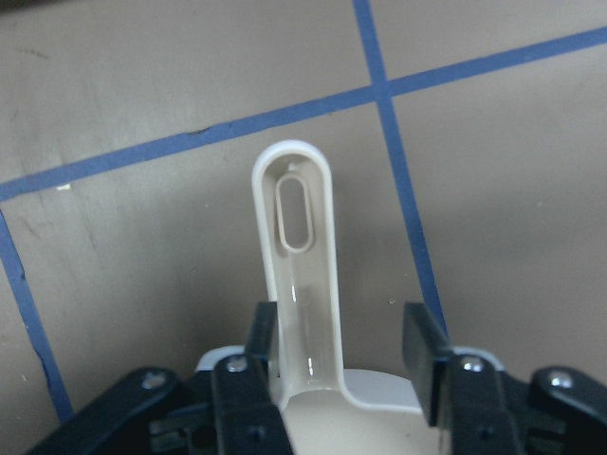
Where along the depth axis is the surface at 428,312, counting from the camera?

135 millimeters

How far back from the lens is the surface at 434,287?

268 millimeters

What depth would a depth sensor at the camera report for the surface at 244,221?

259 millimeters

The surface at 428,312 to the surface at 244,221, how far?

147 millimeters

